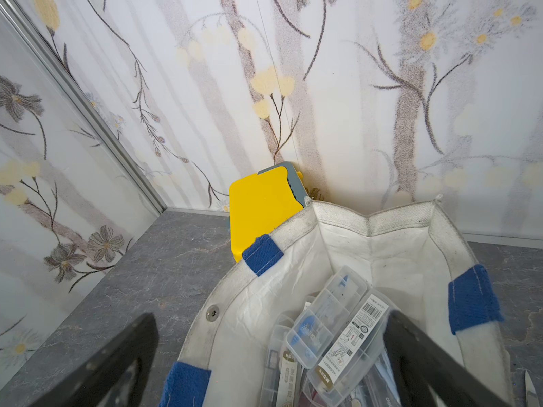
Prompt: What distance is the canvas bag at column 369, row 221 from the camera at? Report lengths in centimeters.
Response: 23.8 cm

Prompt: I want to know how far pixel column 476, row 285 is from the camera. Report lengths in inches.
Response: 6.7 in

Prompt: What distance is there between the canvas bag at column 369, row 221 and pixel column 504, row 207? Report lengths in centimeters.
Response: 36.4 cm

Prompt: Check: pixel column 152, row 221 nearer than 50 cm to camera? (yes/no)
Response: No

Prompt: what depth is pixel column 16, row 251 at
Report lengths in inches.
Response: 22.4 in

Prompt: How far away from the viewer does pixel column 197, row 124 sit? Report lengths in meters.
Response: 0.570 m

